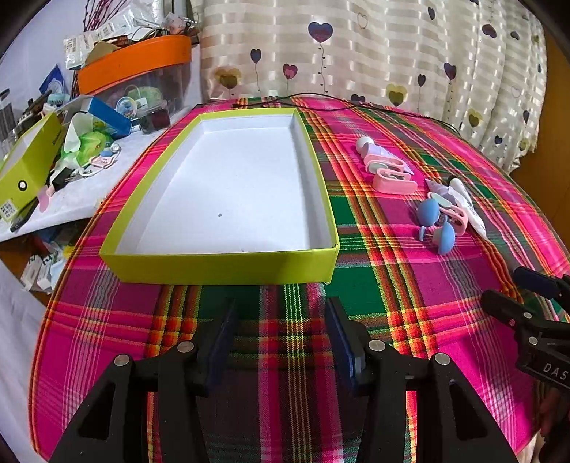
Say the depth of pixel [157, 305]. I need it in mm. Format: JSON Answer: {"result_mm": 122}
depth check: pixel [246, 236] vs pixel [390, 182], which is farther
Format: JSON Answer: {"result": "pixel [390, 182]"}
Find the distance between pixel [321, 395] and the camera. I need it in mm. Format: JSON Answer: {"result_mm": 89}
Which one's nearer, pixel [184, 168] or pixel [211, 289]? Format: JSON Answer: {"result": "pixel [211, 289]"}
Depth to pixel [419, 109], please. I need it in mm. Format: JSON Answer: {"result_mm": 580}
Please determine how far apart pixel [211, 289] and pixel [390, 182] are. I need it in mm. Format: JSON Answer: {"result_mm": 183}
